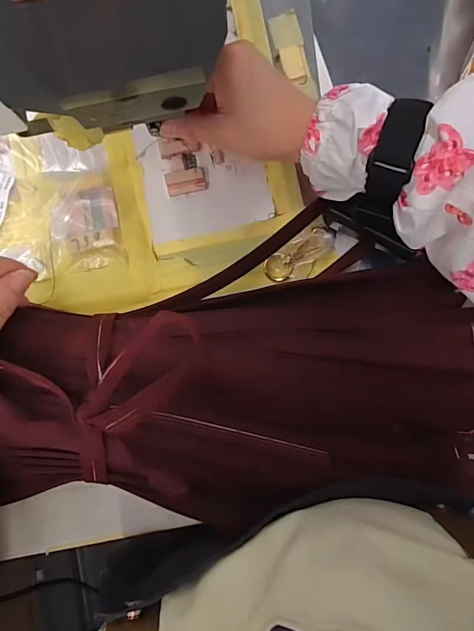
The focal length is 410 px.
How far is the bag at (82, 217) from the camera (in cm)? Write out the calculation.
Opposite edges: (87, 173), (87, 271)
Actual span ~ 7.9 cm
Span in the image = 271 - 173 = 98 px
Distance from the camera = focal length * actual span / span in the image = 410 * 7.9 / 98 = 33.1 cm
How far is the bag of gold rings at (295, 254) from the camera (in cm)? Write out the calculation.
Opposite edges: (269, 280), (334, 231)
Actual span ~ 6.3 cm
Span in the image = sqrt((334 - 269)**2 + (280 - 231)**2) = 81 px
Distance from the camera = focal length * actual span / span in the image = 410 * 6.3 / 81 = 31.9 cm
